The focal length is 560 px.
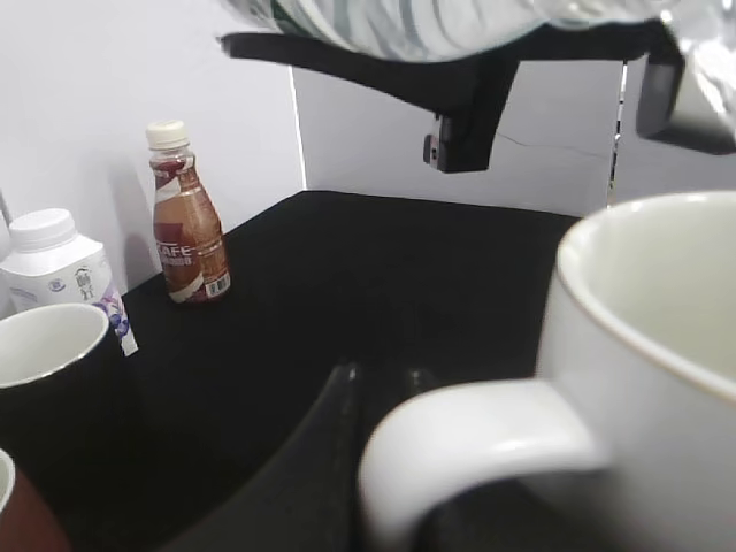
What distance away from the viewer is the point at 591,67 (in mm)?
609

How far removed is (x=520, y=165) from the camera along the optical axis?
0.682 meters

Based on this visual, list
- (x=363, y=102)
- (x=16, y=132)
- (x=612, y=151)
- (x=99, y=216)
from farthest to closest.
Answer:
(x=363, y=102) → (x=612, y=151) → (x=99, y=216) → (x=16, y=132)

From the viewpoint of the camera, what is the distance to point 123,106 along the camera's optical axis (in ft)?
1.750

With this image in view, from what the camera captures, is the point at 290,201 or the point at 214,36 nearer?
the point at 214,36

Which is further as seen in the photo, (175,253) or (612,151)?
(612,151)

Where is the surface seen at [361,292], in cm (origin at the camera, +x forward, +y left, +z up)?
(52.2, 0.6, -3.3)

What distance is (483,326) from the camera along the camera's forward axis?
457mm

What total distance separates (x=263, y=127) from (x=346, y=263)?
0.849 feet

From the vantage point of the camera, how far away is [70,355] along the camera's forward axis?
0.350 metres

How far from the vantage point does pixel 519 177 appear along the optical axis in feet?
2.257

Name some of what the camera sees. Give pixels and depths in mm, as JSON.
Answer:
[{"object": "small brown coffee bottle", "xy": [186, 220], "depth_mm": 495}]

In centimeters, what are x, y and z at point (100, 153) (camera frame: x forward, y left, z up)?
(51.6, 24.2, 9.4)

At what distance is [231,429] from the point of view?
36.2 cm

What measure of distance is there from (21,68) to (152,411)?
285mm

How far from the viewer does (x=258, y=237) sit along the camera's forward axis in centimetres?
66.1

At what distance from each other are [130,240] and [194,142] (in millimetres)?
135

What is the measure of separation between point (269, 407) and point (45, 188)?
0.272 m
